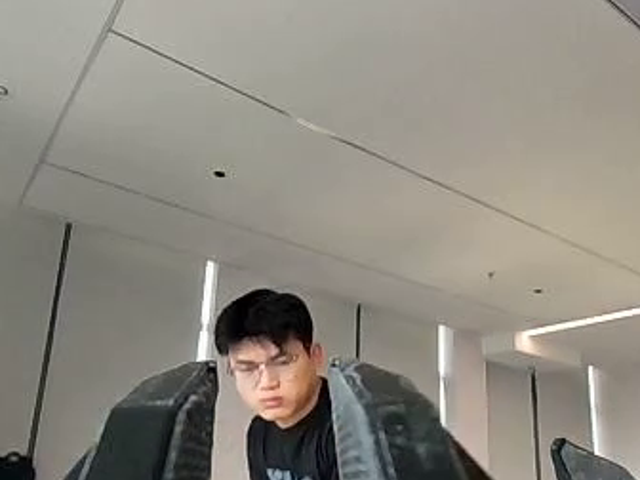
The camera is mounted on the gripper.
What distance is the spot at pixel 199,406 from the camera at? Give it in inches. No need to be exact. 3 in
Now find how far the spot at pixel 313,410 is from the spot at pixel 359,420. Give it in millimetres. 1126 mm
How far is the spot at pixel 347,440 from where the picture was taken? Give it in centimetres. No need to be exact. 8 cm
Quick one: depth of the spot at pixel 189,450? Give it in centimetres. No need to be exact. 7 cm
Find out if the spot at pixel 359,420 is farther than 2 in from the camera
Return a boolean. true
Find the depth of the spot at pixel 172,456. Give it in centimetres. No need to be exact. 6 cm
